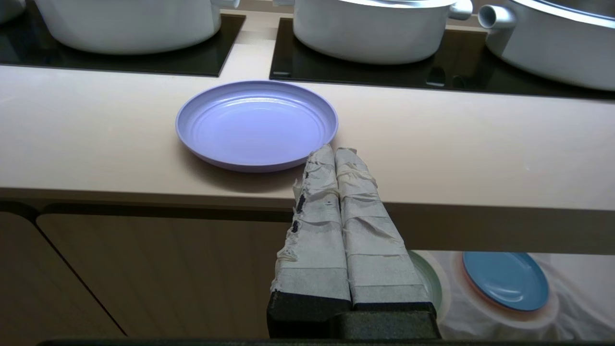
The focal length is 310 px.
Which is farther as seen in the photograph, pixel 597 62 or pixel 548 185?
pixel 597 62

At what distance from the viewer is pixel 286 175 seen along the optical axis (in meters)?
0.352

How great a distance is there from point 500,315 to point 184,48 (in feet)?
2.804

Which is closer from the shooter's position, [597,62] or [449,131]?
[449,131]

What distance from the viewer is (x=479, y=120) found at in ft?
1.568

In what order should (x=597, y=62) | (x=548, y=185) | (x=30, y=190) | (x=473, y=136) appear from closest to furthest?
(x=30, y=190) → (x=548, y=185) → (x=473, y=136) → (x=597, y=62)

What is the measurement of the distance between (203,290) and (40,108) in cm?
33.7

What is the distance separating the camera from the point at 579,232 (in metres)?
0.379

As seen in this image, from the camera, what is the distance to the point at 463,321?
0.671 metres

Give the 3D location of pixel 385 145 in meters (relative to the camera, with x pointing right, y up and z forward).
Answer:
(0.098, 0.042, 0.410)

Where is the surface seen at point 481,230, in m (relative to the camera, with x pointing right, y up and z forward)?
(0.204, -0.062, 0.371)

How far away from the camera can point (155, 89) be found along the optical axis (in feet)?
1.569

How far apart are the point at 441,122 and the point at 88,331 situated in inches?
27.00

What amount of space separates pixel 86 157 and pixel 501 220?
1.594ft

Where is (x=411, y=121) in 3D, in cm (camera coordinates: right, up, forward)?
(14.8, 8.3, 45.9)

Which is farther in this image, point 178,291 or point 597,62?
point 597,62

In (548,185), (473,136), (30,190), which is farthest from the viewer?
(473,136)

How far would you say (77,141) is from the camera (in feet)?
1.246

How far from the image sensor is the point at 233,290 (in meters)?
0.441

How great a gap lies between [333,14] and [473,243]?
430 mm

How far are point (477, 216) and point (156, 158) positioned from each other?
1.225ft

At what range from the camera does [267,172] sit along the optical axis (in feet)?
1.112

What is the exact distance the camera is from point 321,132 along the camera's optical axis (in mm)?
398
